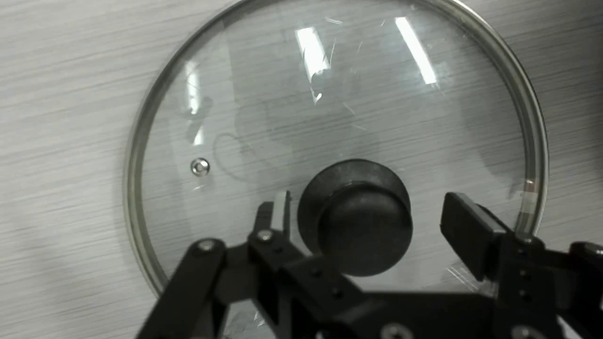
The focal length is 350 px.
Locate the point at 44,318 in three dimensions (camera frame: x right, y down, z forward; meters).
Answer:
(-0.174, 0.101, 0.234)

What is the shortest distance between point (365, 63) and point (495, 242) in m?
0.126

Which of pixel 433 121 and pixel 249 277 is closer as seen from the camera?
pixel 249 277

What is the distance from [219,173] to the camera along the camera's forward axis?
0.717 feet

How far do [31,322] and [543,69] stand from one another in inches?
14.73

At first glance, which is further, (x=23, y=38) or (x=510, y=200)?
(x=510, y=200)

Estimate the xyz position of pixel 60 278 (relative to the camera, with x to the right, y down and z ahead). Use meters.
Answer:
(-0.159, 0.071, 0.228)

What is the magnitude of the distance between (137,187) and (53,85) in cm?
7.3

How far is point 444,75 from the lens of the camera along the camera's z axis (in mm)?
214

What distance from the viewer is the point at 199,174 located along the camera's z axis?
218 mm

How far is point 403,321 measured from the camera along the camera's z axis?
78mm

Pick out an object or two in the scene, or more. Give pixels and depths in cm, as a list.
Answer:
- lid (377, 118): 21.7 cm

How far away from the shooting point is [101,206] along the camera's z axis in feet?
0.713

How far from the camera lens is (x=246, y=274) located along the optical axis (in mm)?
113

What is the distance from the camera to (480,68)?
215mm

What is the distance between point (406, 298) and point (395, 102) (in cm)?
14.7

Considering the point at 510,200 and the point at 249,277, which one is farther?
the point at 510,200

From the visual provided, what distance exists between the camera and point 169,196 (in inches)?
8.64
